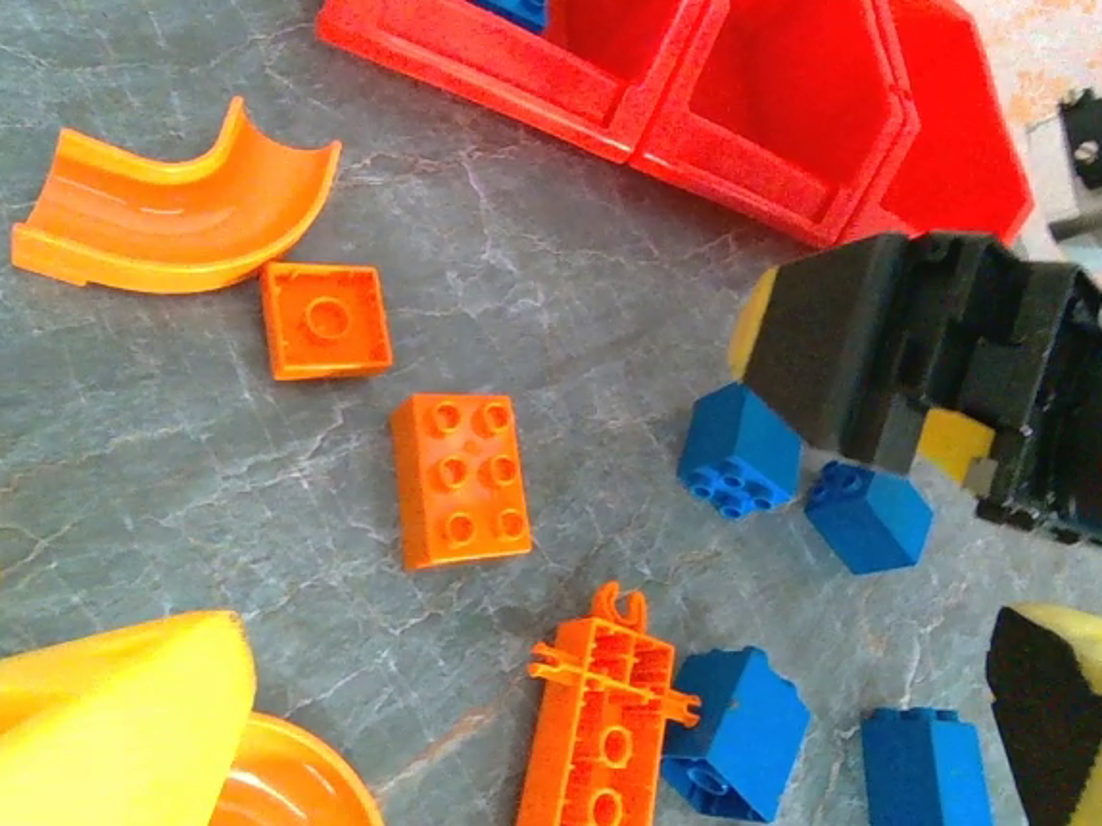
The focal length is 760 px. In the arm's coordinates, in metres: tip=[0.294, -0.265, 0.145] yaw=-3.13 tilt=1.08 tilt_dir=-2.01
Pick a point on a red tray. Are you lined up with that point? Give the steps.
Red tray: pixel (480, 56)
Spot straight below the gripper: (291, 695)
Offset right in the image ≈ 0.016 m
Offset up in the image ≈ 0.197 m
Image right, in the arm's axes = (cos(yaw), sin(yaw)) = (cos(-3.13), sin(-3.13)) = (-1.000, -0.012)
Image up, in the arm's axes = (-sin(yaw), cos(yaw)) = (0.012, -1.000)
Move = offset right × image right + offset up × image up = 0.016 × (-1.000, -0.012) + 0.197 × (0.012, -1.000) = (-0.014, -0.197) m
Target = tip + move = (0.294, -0.265) + (-0.014, -0.197) = (0.280, -0.462) m
Distance to move = √((-0.014)² + (-0.197)²) = 0.197 m
Lined up (within 0.02 m)? 0.197 ≥ 0.02, so no
